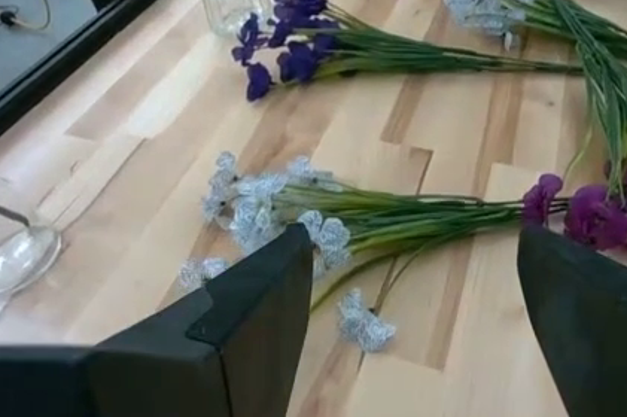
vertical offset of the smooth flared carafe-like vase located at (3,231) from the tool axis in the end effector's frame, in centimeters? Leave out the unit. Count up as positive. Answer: -10.2
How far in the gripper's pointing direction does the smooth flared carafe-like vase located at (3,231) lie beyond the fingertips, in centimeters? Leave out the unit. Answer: 19.4
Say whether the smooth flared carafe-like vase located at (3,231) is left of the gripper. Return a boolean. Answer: true
